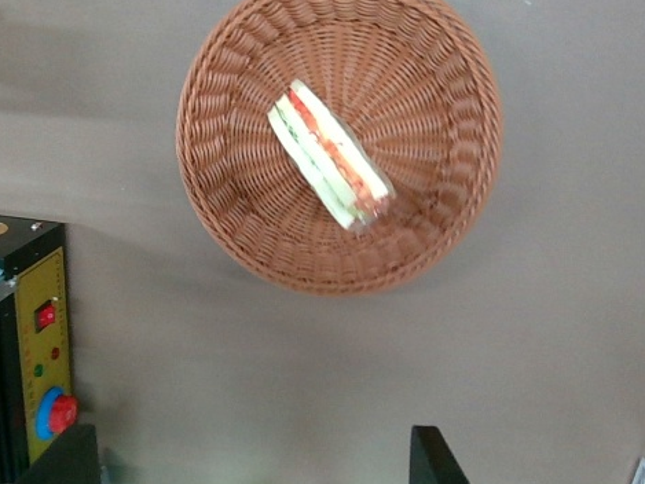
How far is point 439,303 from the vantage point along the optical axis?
1.943 ft

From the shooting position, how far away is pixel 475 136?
49.5cm

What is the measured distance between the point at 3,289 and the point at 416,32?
1.417 feet

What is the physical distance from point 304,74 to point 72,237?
0.310m

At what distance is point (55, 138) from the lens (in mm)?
546

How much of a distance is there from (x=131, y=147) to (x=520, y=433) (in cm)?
55.4

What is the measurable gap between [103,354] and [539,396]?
0.518 metres

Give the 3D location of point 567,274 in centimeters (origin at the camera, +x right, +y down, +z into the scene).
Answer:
(26.0, 3.5, 57.8)

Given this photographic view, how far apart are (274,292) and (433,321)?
18.1 centimetres

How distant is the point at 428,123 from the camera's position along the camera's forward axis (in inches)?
20.41

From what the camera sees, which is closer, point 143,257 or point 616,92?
point 616,92

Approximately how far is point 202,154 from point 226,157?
0.031m

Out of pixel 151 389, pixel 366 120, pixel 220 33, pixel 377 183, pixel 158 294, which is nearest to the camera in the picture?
pixel 377 183

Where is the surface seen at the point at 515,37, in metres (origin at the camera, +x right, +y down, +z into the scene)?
(0.177, -0.188, 0.507)

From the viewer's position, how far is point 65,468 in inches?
4.82

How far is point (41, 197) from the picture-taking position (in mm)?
566

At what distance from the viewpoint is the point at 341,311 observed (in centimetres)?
59.9

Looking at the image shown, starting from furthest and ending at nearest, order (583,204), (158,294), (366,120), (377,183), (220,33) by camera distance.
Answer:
(158,294) > (583,204) > (366,120) > (220,33) > (377,183)

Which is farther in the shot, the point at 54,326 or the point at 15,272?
the point at 54,326

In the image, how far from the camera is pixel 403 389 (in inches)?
24.70

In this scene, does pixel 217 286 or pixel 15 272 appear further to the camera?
pixel 217 286

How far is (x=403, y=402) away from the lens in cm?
63.3

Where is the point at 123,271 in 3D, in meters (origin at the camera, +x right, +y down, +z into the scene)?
(-0.225, 0.033, 0.591)
